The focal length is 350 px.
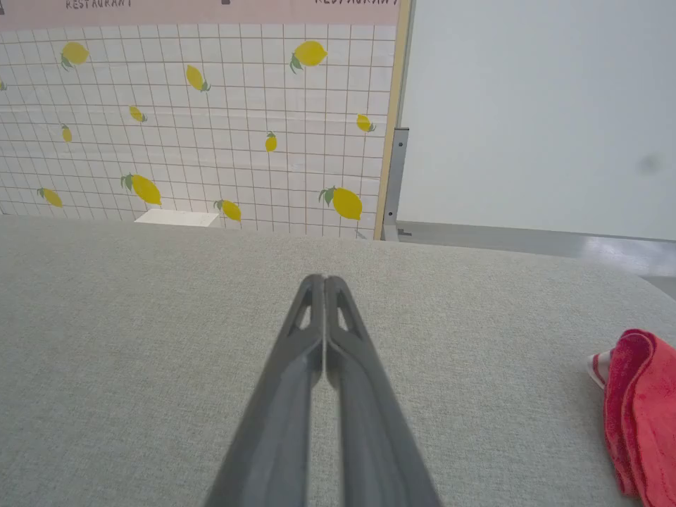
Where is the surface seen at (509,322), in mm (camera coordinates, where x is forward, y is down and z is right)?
(325, 63, 155)

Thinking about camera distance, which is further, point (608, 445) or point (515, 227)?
point (515, 227)

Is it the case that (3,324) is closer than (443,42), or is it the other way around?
(3,324)

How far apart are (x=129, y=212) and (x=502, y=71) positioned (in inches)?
44.12

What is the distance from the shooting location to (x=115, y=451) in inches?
7.91

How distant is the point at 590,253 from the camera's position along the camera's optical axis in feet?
3.799

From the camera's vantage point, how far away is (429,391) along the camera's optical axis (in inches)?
9.93

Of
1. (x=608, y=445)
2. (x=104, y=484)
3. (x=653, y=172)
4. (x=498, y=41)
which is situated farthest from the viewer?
(x=653, y=172)

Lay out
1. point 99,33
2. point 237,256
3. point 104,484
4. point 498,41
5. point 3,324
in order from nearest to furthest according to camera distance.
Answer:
point 104,484
point 3,324
point 237,256
point 99,33
point 498,41

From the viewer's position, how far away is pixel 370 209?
954 mm

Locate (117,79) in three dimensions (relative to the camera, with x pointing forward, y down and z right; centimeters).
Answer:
(81.4, -43.8, -55.2)

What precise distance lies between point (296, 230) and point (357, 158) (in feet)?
0.866

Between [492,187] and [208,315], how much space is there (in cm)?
100.1

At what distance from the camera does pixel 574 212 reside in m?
1.105

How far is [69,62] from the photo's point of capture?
79.7 centimetres

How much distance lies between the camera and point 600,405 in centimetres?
25.5

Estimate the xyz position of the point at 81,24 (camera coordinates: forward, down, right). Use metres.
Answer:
(0.752, -0.544, -0.607)

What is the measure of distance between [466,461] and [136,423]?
210 mm

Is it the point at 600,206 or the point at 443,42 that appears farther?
the point at 600,206

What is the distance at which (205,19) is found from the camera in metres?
0.742

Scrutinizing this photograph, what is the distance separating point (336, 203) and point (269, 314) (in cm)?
67.1

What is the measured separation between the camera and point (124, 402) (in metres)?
0.227

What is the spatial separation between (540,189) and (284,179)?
0.759 metres
